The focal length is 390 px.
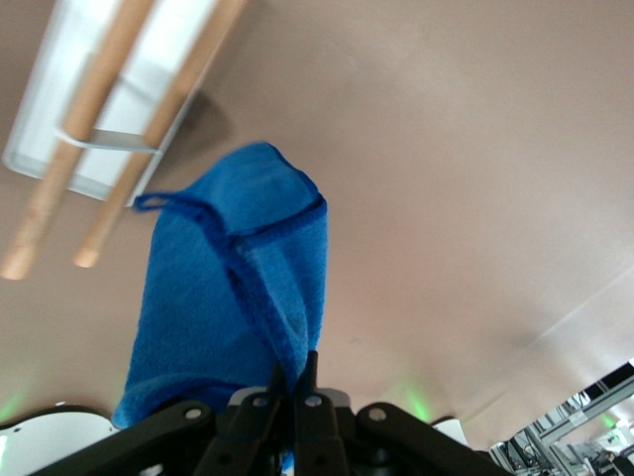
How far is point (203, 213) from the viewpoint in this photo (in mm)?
173

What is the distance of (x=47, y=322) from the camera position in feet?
1.488

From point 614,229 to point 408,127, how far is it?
22.73 inches

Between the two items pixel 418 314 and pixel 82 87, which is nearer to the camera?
pixel 82 87

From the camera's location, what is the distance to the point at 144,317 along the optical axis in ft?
0.561

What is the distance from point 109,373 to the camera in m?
0.548

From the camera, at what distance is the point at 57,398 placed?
21.57 inches

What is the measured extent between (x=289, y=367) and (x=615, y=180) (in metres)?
0.729

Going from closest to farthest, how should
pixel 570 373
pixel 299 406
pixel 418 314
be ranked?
pixel 299 406, pixel 418 314, pixel 570 373

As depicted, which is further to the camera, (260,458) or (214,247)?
(214,247)

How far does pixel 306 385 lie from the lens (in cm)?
13.1

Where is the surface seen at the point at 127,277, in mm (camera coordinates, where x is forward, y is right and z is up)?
(448, -226, -41)

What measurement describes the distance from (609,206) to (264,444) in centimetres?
80.3

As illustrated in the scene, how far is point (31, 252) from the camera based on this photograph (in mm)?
247

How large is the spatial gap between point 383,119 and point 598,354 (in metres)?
1.318

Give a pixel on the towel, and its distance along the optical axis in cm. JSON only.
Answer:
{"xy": [233, 297], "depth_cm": 16.4}

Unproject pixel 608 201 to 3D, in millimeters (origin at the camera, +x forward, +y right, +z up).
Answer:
(673, 510, 72)

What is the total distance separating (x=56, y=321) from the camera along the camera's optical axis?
18.00 inches
